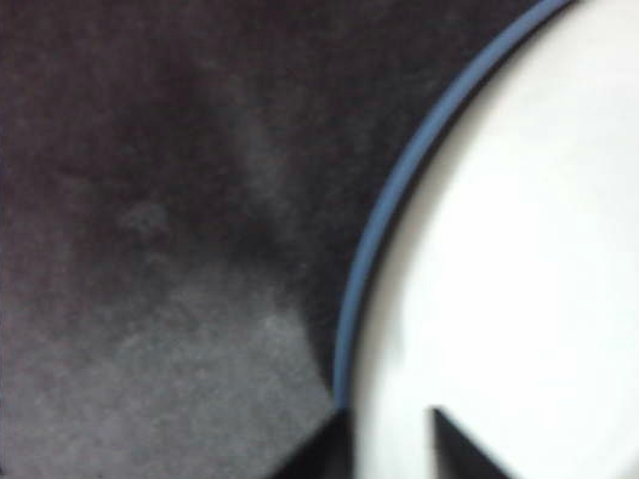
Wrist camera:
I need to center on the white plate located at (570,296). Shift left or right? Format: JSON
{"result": "right"}

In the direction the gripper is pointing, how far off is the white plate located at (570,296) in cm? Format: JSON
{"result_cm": 5.1}

